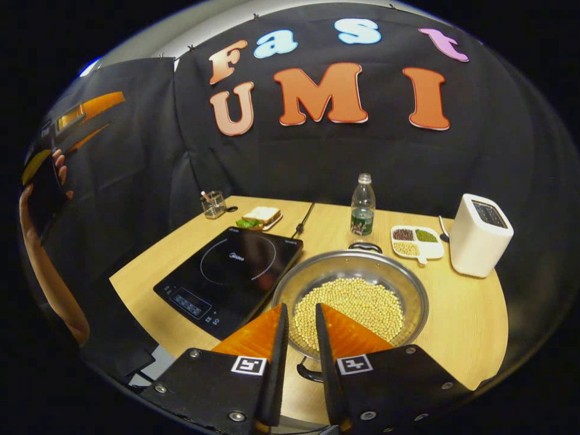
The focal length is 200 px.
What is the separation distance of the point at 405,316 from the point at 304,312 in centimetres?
18.9

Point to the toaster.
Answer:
(479, 235)

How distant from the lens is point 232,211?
0.862 m

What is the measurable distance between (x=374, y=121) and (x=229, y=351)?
2.282ft

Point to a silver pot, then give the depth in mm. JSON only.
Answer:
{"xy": [355, 272], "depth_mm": 380}

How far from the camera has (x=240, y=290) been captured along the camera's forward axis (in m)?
0.346

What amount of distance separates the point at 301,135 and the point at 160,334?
83.4 centimetres

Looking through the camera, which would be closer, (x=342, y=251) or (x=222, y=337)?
(x=222, y=337)

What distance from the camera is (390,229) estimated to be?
0.575 metres

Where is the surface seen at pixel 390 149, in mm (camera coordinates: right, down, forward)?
(340, -267, 557)

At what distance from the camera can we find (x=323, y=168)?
0.736 m

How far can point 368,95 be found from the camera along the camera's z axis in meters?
0.464

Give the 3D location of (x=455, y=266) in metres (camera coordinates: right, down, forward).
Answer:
(0.409, 0.137, 0.334)

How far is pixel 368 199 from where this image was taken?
0.439 metres

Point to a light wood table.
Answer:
(473, 326)

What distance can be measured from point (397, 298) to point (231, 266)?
1.206 ft

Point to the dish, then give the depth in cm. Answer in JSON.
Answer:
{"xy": [417, 241], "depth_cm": 47.2}

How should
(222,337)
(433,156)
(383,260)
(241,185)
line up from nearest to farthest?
(222,337) < (383,260) < (433,156) < (241,185)

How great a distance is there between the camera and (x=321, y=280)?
0.380 m

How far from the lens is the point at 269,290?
0.348 metres

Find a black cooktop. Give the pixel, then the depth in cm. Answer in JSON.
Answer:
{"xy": [228, 275], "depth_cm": 39.1}

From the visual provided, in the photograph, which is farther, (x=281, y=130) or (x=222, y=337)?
(x=281, y=130)
